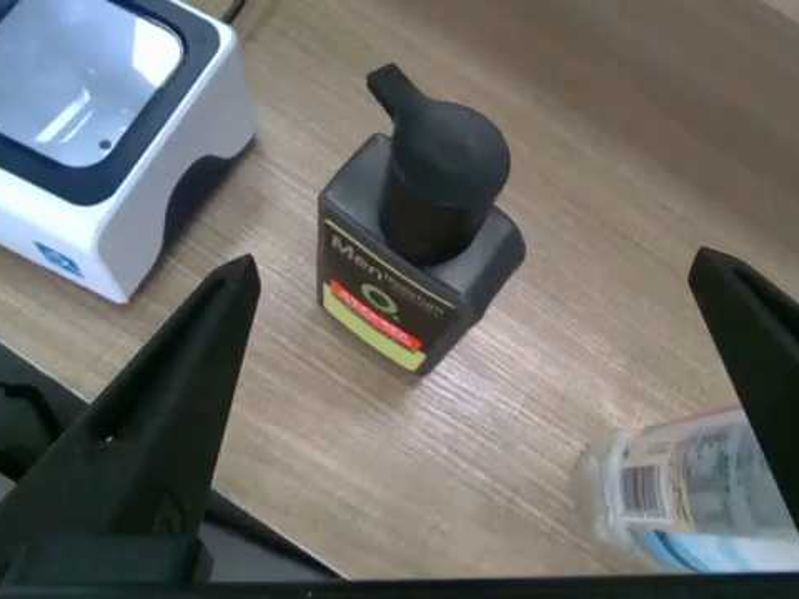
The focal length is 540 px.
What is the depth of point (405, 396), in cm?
25.5
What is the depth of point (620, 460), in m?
0.226
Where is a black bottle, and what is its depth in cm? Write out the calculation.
Location: (421, 247)
Endpoints: (333, 178), (507, 277)
Apparent span = √((507 − 333)² + (277 − 178)²) = 200 px
True span ≈ 6.2 cm
Distance = focal length × true span / apparent span = 540 × 6.2 / 200 = 16.7 cm
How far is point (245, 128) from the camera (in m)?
0.260
